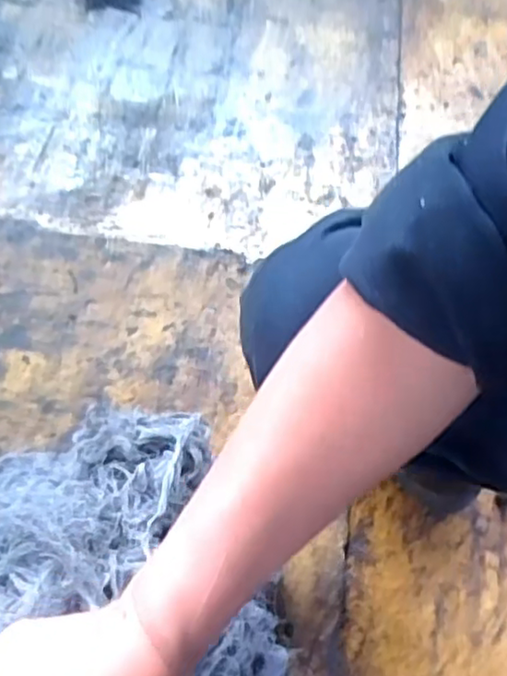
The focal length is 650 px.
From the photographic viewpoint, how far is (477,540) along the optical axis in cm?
74.1

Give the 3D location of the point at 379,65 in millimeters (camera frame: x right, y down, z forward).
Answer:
(222, -480, 1125)

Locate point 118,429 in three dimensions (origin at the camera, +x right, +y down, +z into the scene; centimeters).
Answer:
(-15.2, 10.3, 73.2)

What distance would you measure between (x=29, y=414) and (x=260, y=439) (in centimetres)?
59.7

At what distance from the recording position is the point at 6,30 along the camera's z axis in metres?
1.22

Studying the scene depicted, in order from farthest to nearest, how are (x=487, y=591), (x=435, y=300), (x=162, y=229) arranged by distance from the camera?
(x=162, y=229) > (x=487, y=591) > (x=435, y=300)

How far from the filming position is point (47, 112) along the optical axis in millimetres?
1110

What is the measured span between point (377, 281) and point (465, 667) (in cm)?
58.2

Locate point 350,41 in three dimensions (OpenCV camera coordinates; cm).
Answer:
(18.0, -54.9, 117.9)

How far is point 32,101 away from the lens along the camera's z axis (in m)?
1.12

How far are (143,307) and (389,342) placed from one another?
0.66 meters

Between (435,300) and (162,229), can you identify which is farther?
(162,229)

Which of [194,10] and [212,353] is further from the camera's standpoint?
[194,10]

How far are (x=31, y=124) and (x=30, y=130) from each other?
0.02m

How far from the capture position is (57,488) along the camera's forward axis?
0.65 metres

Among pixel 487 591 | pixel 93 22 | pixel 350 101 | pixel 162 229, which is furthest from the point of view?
pixel 93 22

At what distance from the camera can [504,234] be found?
24.6 cm

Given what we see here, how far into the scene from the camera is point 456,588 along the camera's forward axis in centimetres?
72.1

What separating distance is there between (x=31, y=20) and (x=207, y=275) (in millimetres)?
724

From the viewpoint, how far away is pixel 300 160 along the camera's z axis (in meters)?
1.02

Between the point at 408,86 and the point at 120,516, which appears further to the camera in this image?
the point at 408,86

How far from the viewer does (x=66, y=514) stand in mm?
603

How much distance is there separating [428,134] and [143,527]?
75.9 centimetres
